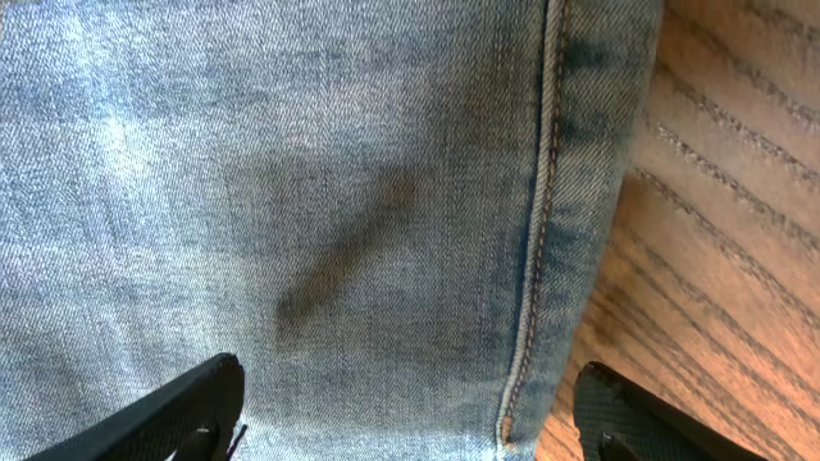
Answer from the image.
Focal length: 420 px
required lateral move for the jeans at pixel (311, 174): left
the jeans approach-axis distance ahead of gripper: 1.9cm
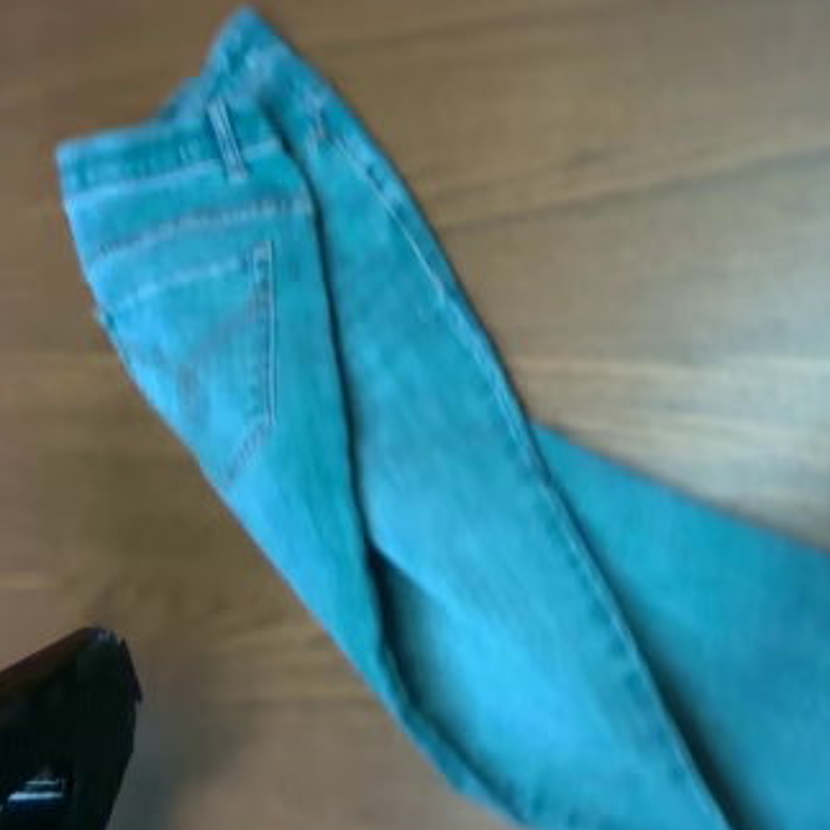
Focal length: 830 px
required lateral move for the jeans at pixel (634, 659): right
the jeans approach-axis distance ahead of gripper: 26.5cm
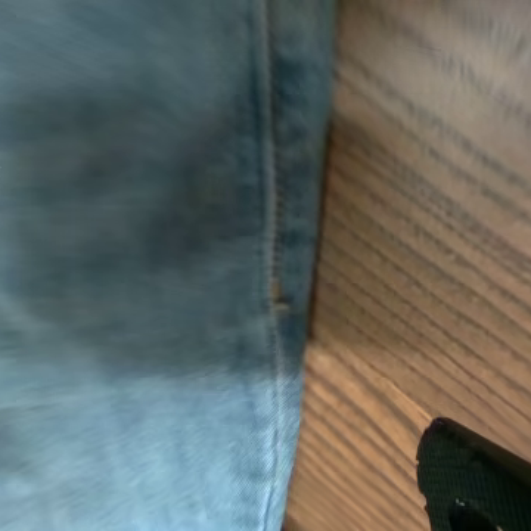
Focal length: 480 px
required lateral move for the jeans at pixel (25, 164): left
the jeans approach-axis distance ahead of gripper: 5.8cm
